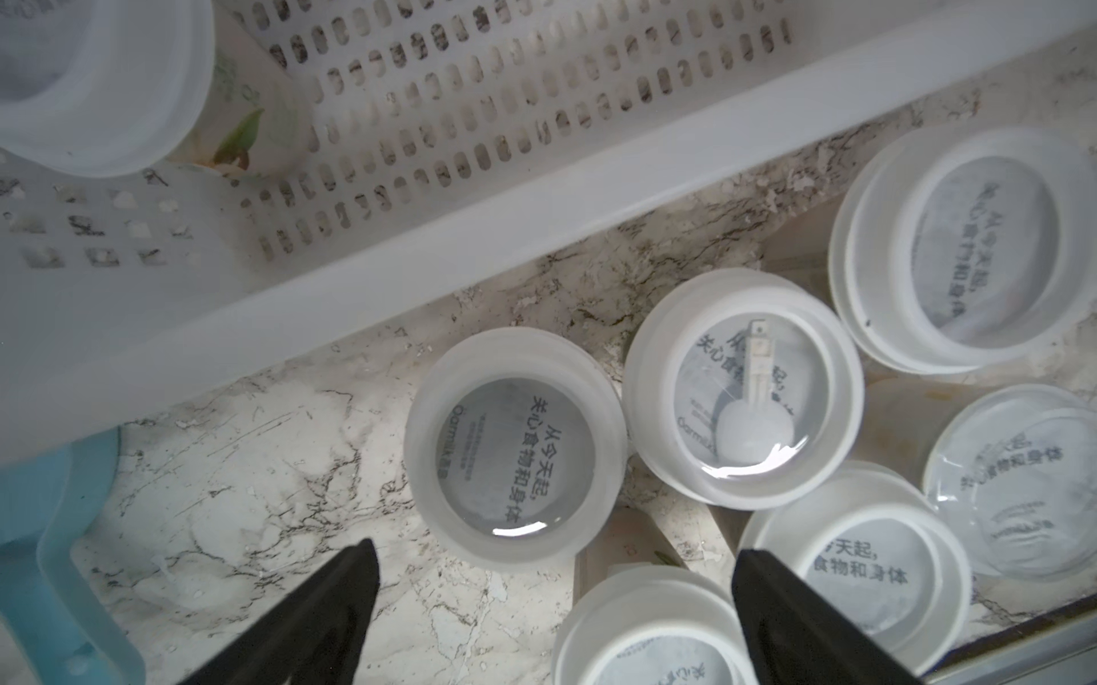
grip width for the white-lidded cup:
0.064 m.
